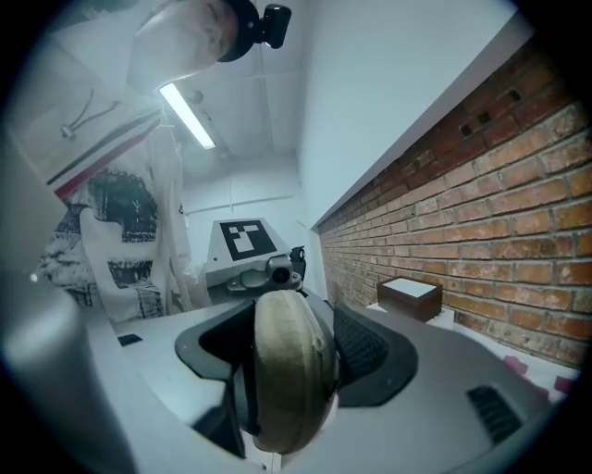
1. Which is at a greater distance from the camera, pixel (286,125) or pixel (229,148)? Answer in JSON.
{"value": "pixel (229,148)"}
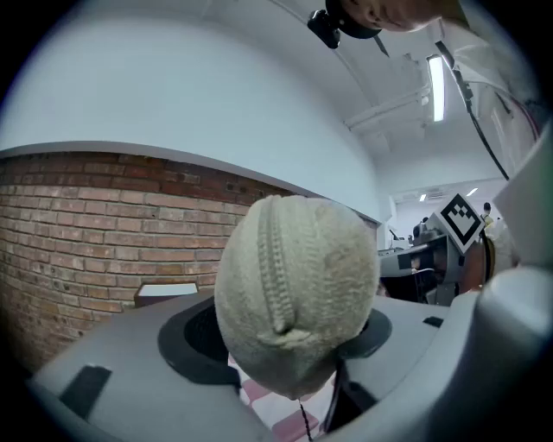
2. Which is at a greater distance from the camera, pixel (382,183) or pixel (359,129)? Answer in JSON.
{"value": "pixel (382,183)"}
